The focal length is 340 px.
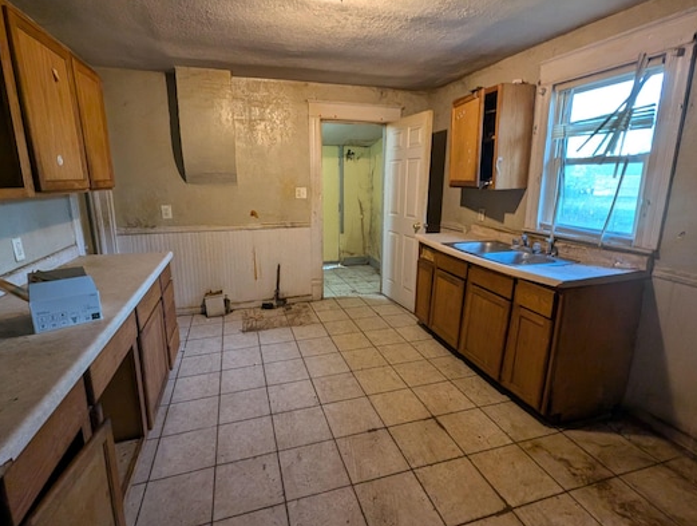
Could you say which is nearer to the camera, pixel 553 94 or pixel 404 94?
pixel 553 94

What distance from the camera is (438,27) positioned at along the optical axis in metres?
2.14

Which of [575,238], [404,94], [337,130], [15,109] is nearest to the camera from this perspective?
[15,109]

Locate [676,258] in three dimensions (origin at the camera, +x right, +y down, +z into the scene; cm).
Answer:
(171, -3, 182)

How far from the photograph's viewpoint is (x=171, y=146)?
3100mm

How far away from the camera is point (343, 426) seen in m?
1.95

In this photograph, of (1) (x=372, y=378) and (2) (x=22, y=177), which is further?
(1) (x=372, y=378)

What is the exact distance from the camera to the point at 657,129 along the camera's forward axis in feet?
5.99

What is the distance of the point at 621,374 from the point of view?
6.71ft

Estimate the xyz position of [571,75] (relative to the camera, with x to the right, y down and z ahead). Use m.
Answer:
(1.43, -1.21, 2.20)

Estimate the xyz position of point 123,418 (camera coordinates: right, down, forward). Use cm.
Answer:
(-116, 80, 175)

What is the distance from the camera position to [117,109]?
2.92 metres

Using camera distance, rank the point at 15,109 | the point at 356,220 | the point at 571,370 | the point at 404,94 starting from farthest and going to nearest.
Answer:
the point at 356,220, the point at 404,94, the point at 571,370, the point at 15,109

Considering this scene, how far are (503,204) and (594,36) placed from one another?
1194mm

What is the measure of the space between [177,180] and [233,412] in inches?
88.2

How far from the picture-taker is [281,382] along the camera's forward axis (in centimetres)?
235

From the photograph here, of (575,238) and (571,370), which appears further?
(575,238)

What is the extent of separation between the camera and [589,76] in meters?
2.13

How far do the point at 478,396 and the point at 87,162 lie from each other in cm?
279

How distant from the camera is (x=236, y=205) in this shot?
11.1 feet

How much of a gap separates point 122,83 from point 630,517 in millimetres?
4355

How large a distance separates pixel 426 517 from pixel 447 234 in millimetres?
2299

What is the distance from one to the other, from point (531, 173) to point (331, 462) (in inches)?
92.7
